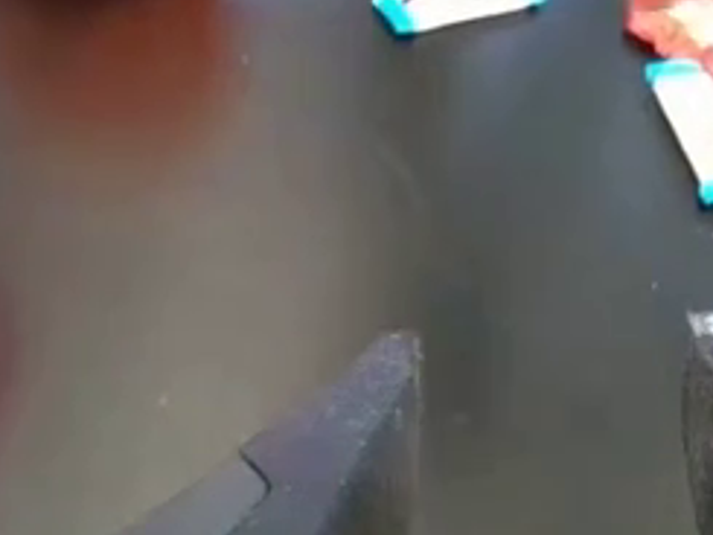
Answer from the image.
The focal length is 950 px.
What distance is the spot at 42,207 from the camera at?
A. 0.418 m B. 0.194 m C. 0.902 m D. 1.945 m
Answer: A.
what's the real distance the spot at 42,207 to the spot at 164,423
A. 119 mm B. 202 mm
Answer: A.
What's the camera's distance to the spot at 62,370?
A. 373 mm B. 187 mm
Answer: A.
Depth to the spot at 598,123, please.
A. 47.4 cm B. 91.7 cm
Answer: A.
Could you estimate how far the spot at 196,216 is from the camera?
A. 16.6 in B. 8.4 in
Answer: A.
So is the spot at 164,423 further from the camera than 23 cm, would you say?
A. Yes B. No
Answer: A.
